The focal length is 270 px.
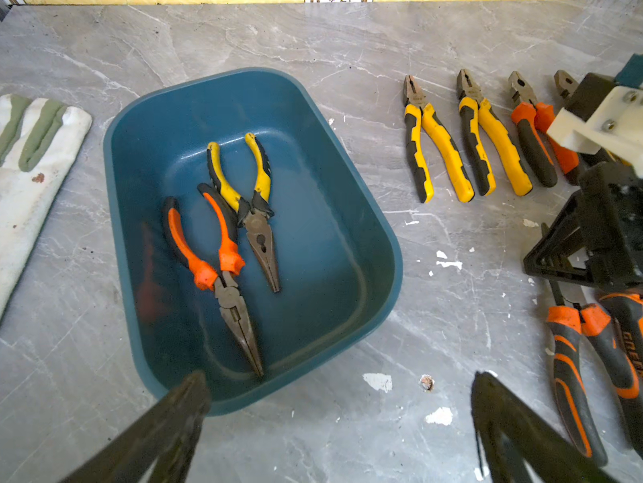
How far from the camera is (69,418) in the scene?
197mm

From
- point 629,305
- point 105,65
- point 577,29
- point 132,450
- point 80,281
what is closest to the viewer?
point 132,450

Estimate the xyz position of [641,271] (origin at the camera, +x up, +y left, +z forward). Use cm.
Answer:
(-1.4, -15.8, 12.4)

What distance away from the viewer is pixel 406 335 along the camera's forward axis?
0.216m

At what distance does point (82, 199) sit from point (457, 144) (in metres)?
0.390

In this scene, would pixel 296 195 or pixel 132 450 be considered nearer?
pixel 132 450

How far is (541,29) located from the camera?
39.8 centimetres

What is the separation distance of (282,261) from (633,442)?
28.3 centimetres

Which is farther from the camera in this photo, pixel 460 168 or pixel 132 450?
pixel 460 168

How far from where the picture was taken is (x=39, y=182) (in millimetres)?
267

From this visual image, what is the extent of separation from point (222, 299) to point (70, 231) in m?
0.164

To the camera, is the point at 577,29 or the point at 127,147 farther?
the point at 577,29

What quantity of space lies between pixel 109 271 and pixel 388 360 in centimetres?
24.2

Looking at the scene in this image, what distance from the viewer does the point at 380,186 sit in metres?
0.275

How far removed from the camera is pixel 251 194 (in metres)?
0.268

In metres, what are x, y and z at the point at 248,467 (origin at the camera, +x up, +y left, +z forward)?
(-0.139, 0.047, 0.185)

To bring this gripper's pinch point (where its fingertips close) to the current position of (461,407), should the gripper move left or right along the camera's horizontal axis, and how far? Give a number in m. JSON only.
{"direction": "right", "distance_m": 0.097}

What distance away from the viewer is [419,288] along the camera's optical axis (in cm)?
23.2

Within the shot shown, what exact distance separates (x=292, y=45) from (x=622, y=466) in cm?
51.2

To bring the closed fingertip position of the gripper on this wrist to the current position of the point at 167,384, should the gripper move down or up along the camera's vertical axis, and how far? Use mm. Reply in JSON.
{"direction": "down", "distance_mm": 23}

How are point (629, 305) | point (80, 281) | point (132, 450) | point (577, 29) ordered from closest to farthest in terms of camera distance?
1. point (132, 450)
2. point (629, 305)
3. point (80, 281)
4. point (577, 29)

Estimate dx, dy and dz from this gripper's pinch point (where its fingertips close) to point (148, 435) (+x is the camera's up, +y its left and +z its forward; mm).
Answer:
(0, 51, -21)

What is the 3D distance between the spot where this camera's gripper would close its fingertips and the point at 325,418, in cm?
12.0

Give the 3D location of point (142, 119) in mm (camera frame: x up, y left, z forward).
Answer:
(98, 151, 236)

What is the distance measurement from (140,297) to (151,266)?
33mm

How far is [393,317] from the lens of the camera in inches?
8.75

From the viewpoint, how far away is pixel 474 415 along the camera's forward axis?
9.2cm
